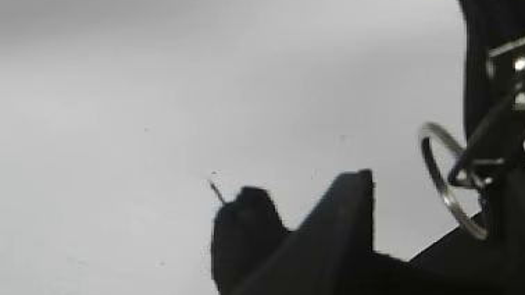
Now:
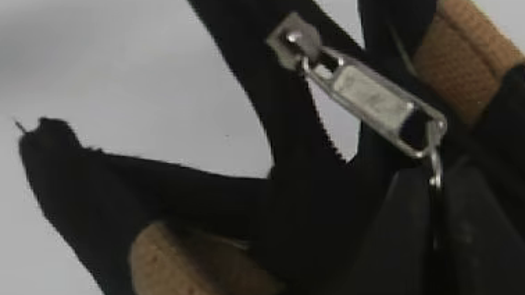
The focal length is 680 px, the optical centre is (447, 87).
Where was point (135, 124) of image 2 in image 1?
[248, 105]
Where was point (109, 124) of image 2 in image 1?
[221, 99]
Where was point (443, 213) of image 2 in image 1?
on the gripper
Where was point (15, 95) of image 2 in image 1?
[132, 44]
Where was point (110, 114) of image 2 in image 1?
[225, 88]
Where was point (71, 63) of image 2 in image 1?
[194, 24]
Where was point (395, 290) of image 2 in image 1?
on the gripper
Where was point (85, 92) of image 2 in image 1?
[203, 58]
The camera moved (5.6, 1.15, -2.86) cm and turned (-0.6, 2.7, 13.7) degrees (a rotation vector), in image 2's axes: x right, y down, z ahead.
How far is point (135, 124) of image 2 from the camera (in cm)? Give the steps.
Same point in image 1: (248, 105)
Lens distortion: small
Corrected for the turn = (248, 105) rotated by (0.6, -2.7, -13.7) degrees = (222, 149)
Shift in x = 222 - 135 = 87 px
Pixels from centre = 222 - 447 = -225 px
Depth = (focal length · move right - pixels from centre · move ahead) / shift = (680 · 5.6 - (-225) · (-2.86)) / 87 = (3808 - 643.5) / 87 = 3164.5 / 87 = 36.4 cm
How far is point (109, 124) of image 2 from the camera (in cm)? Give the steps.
Same point in image 1: (221, 99)
Lens distortion: small
Corrected for the turn = (221, 99) rotated by (0.6, -2.7, -13.7) degrees = (194, 150)
Shift in x = 194 - 109 = 85 px
Pixels from centre = 194 - 447 = -253 px
Depth = (focal length · move right - pixels from centre · move ahead) / shift = (680 · 5.6 - (-253) · (-2.86)) / 85 = (3808 - 723.58) / 85 = 3084.42 / 85 = 36.3 cm
